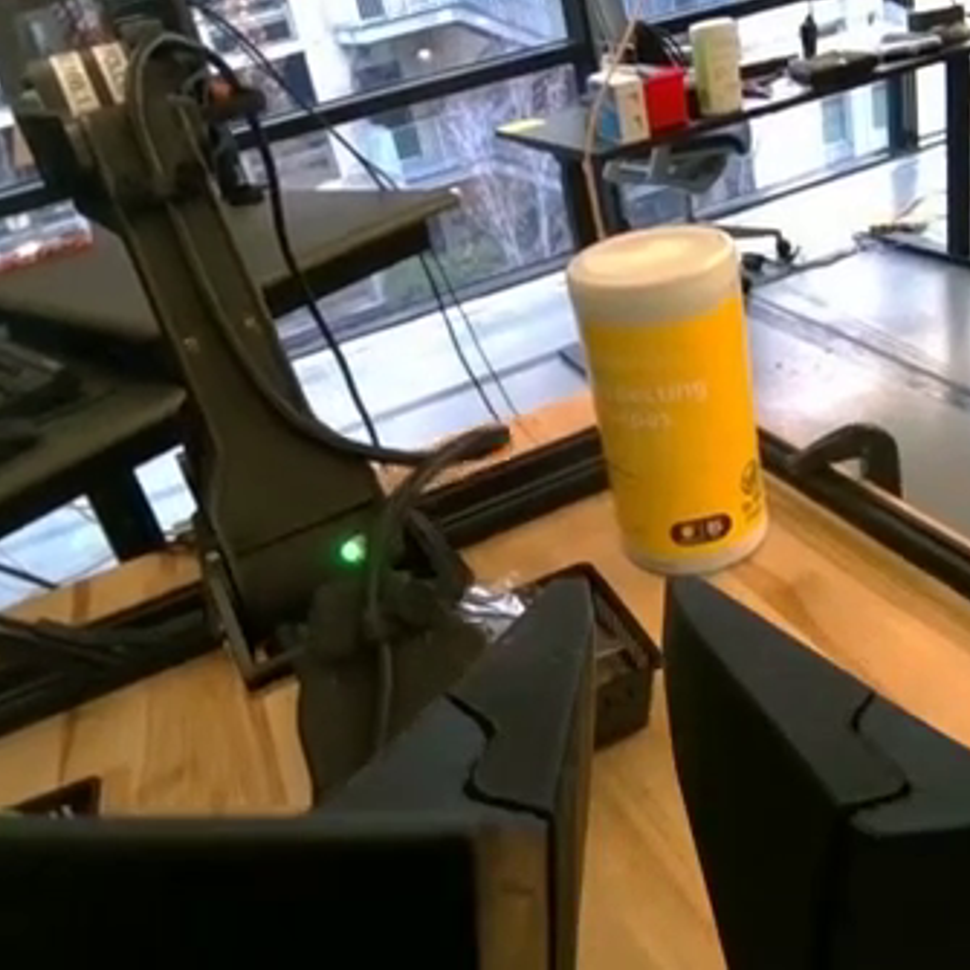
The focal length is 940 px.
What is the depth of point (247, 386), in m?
0.355
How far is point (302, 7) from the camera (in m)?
3.388
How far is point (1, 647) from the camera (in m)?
0.618
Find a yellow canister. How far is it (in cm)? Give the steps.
Location: (658, 302)
Endpoints: (597, 409), (752, 391)
Apparent span = sqrt((752 - 597)**2 + (409 - 391)**2) = 156 px
Real span ~ 9.9 cm
Distance from the camera = focal length * real span / apparent span = 940 * 9.9 / 156 = 59.7 cm
